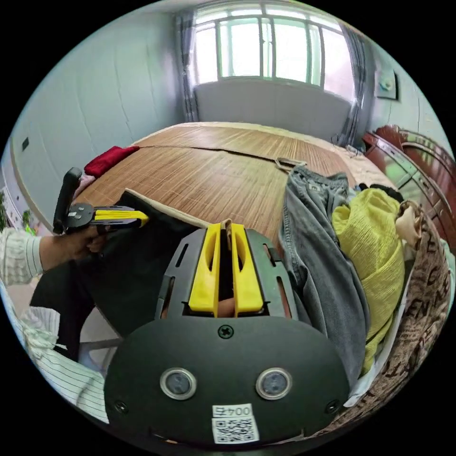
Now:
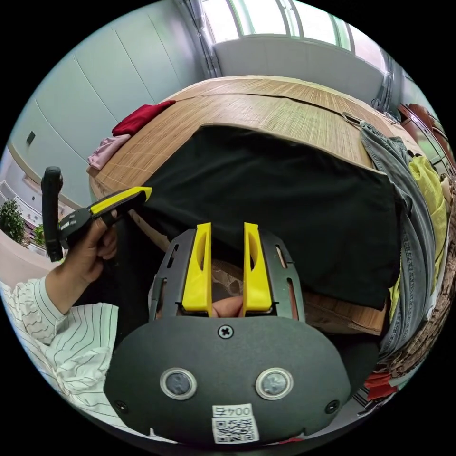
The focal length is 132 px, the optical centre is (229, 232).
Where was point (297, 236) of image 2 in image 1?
[138, 306]
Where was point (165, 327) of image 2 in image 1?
on the gripper
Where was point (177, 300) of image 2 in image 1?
on the gripper
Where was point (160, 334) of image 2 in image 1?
on the gripper
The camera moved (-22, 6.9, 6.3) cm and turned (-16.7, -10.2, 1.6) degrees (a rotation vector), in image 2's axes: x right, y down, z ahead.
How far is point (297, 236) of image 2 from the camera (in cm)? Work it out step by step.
Match in image 1: (138, 306)
Lens distortion: too large to triangulate
Estimated depth ~ 17.4 cm
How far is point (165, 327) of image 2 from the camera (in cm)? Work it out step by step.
Match in image 1: it moves with the camera, so can't triangulate
Estimated depth ~ 4.4 cm
